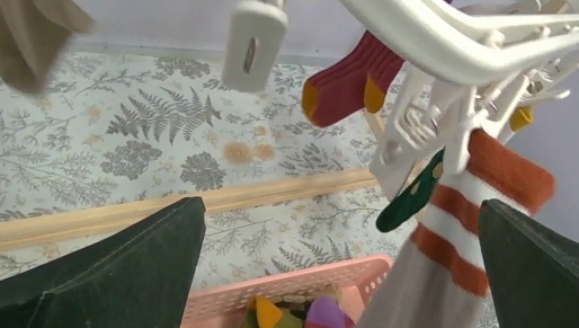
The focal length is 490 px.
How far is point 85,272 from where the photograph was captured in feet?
0.305

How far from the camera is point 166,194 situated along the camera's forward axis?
0.633 meters

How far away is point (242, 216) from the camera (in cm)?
65.0

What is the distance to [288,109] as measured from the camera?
0.779 metres

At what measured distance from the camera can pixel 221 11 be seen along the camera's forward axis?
744 mm

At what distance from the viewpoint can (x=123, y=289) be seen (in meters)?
0.102

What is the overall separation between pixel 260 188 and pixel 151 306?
1.678ft

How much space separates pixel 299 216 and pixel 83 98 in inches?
12.87

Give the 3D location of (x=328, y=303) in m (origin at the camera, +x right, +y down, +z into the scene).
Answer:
(0.045, 0.157, 0.549)

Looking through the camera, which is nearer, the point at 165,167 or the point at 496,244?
the point at 496,244

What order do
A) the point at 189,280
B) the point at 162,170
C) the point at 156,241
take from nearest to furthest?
1. the point at 156,241
2. the point at 189,280
3. the point at 162,170

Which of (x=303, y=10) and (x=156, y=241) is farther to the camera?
(x=303, y=10)

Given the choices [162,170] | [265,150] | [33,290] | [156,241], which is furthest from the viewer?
[265,150]

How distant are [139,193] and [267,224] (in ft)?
0.540

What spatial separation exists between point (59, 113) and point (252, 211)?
0.904 ft

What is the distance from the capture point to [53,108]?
2.140 ft

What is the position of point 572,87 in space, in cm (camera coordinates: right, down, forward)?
(50.2, -13.6, 79.7)

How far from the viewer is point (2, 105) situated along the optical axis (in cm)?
63.4

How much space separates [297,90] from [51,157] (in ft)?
1.224

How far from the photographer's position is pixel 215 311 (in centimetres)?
54.6

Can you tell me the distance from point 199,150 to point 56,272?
0.598 meters

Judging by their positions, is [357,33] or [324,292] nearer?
[324,292]

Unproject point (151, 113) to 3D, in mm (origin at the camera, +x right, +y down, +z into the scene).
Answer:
(-188, -71, 696)
